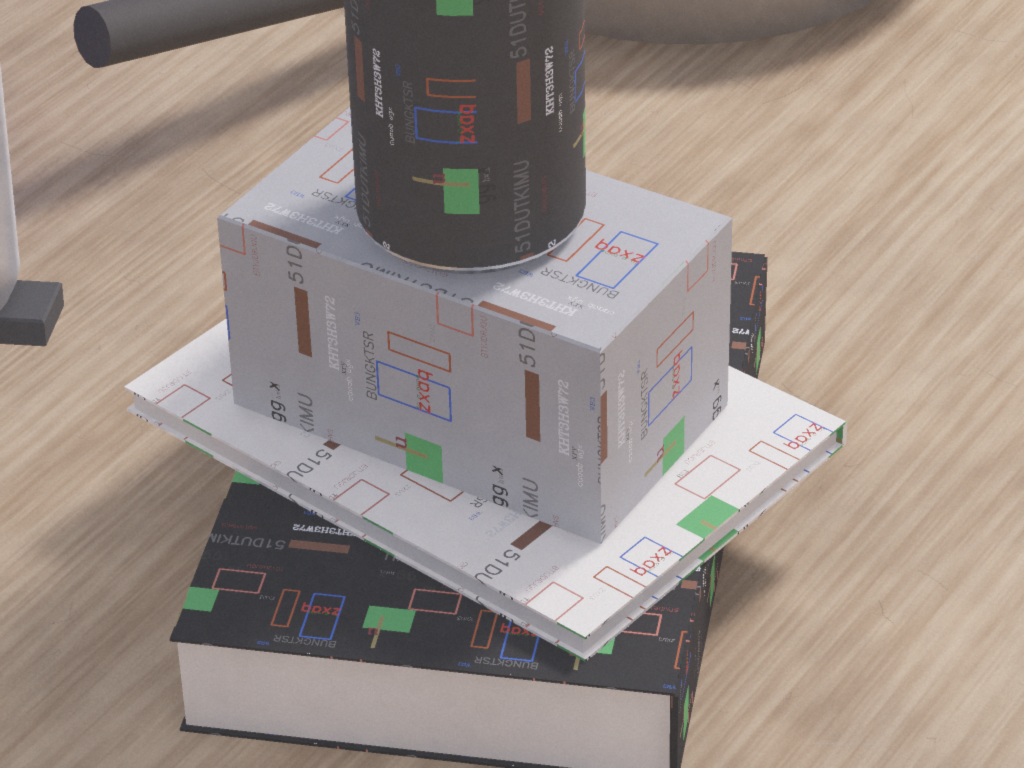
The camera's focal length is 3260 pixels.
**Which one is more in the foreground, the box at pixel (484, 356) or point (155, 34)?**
the box at pixel (484, 356)

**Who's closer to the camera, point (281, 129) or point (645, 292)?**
point (645, 292)

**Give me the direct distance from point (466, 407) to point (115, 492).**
approximately 15.0 centimeters

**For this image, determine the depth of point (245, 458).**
approximately 97.2 centimeters

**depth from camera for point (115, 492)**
approximately 102.5 centimeters

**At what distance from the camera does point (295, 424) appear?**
approximately 97.5 centimeters

